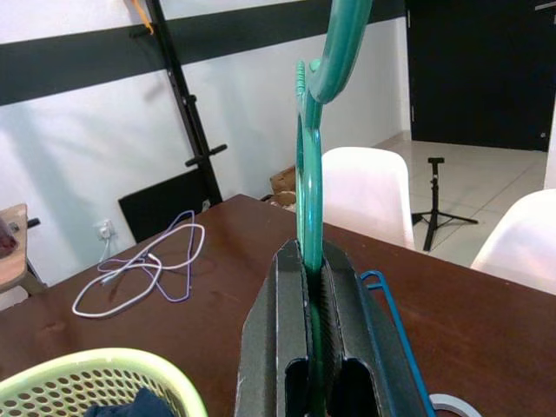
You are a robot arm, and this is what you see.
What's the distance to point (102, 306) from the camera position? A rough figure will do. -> 24 in
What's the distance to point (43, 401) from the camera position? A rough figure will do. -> 13 in
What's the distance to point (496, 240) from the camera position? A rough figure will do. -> 21 in
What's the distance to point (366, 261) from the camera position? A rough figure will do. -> 22 in
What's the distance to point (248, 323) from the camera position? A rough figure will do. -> 3 in
